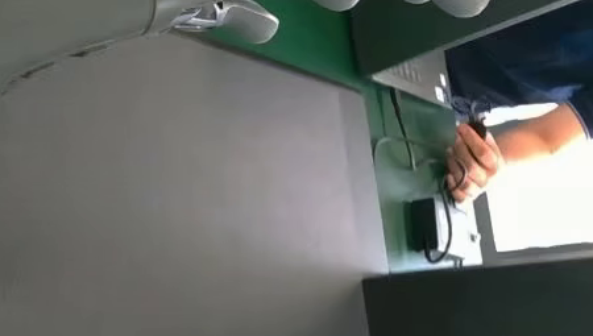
Question: the depth at pixel <218, 78>? [mm] Number only.
Answer: 316

Question: What's the distance from my viewpoint to pixel <488, 164>? [mm] Number only.
Answer: 670

Question: closest to cam between pixel <305, 225> and pixel <244, 299>?
Answer: pixel <244, 299>

Question: Pick the nearer of pixel <372, 40> and pixel <129, 148>.
Answer: pixel <129, 148>

Question: From where this photo was taken, how far away is pixel <124, 301>? [mm] Number only.
Answer: 238

Question: Measure pixel <124, 301> to pixel <372, 40>, straight line. [mm] Number only.
Answer: 342

